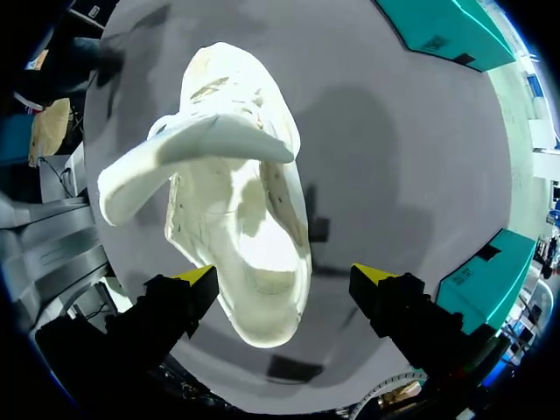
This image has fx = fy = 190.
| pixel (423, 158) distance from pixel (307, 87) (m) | 0.178 |
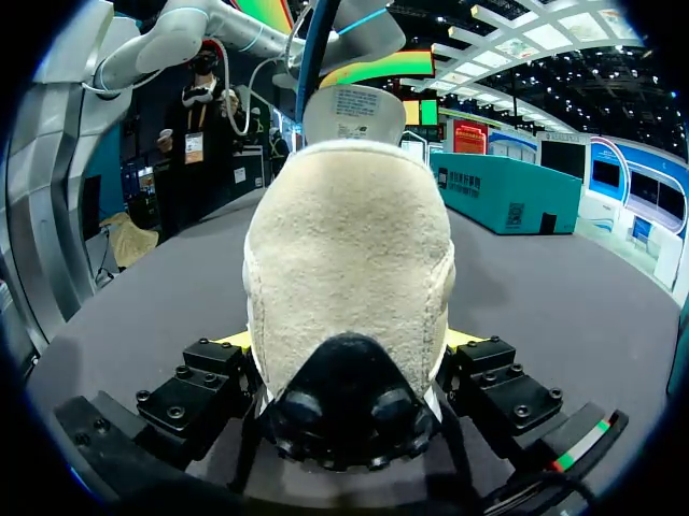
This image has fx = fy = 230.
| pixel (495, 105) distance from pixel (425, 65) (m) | 2.720 |
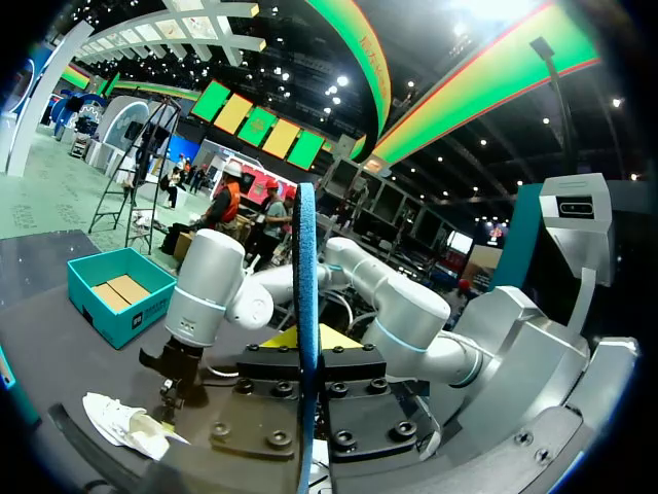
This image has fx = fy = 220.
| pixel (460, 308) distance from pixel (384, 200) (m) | 3.869 |
